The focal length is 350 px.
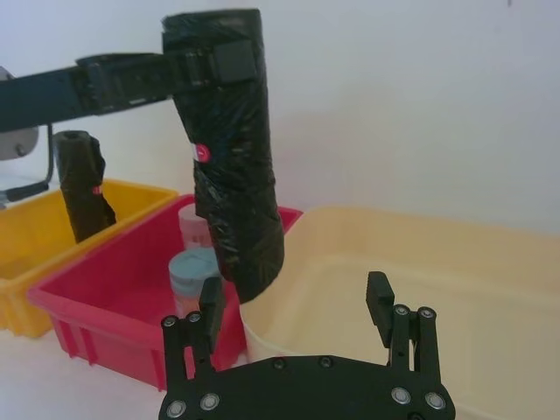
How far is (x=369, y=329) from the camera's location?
1.142 feet

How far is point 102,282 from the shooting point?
0.354m

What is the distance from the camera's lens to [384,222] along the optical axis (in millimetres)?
423

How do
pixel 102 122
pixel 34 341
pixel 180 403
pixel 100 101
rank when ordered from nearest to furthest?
pixel 180 403 → pixel 100 101 → pixel 34 341 → pixel 102 122

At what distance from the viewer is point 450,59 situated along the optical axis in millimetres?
396

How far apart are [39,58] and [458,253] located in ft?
2.419

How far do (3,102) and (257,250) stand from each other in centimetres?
15.4

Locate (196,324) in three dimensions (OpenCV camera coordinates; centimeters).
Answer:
(-3.6, 4.9, 14.6)

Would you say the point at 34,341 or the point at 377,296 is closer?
the point at 377,296

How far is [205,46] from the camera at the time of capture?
163mm

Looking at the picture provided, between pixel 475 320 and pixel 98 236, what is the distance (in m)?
0.412

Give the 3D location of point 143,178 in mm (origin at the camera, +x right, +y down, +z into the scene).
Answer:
(-253, -57, 627)

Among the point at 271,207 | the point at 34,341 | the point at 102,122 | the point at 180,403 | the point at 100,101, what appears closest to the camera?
the point at 180,403

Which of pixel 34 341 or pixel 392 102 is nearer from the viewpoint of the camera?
pixel 34 341

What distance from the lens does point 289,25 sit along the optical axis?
17.38 inches

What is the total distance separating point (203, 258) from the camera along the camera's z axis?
0.307 metres

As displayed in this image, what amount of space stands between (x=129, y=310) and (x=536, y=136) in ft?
1.638

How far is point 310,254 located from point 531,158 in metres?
0.289

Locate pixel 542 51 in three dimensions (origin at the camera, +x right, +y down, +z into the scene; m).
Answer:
(0.279, -0.170, 0.364)

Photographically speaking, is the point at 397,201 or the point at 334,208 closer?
the point at 334,208

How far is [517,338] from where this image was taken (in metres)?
0.339

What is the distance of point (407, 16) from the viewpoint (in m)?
0.393

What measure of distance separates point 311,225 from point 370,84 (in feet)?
0.644
